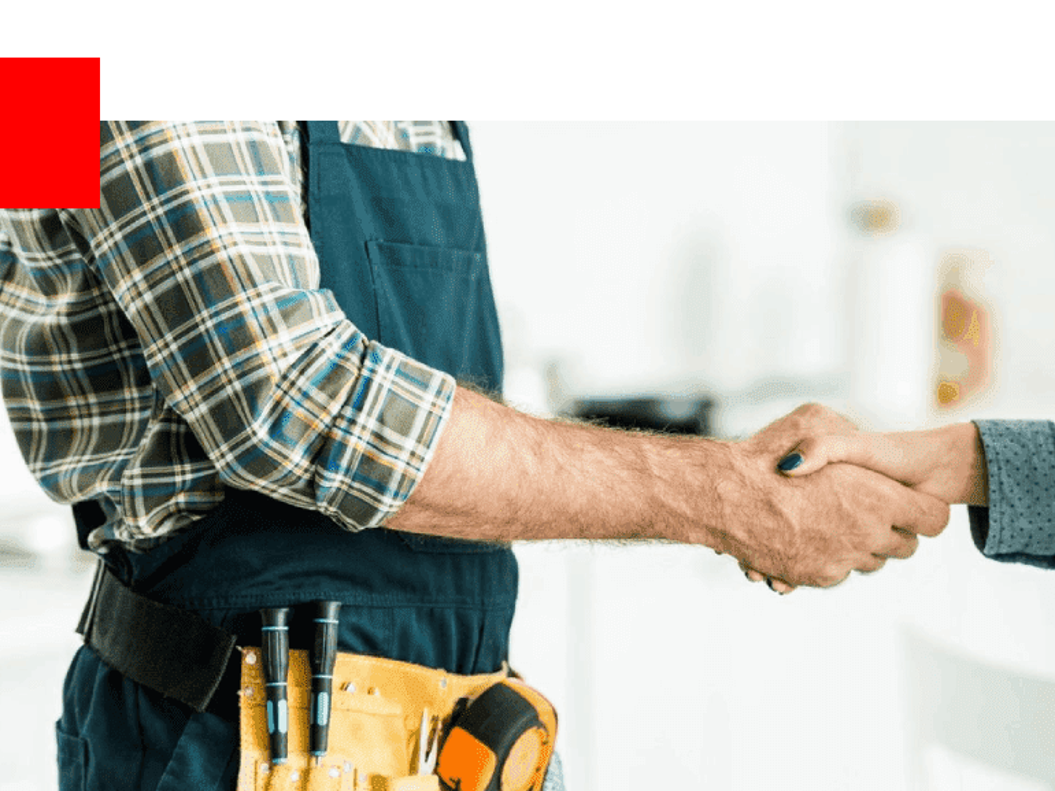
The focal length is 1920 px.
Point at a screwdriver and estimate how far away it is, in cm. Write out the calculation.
Location: (276, 679)
Endpoints: (274, 609), (278, 764)
Apparent span = sqrt((278 - 274)**2 + (764 - 609)**2) = 155 px
Actual span ~ 10.4 cm
Distance from the camera = focal length * actual span / apparent span = 1920 * 10.4 / 155 = 128.8 cm
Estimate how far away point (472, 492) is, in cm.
128.2
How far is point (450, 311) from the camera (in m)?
1.39
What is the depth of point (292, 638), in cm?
131.4
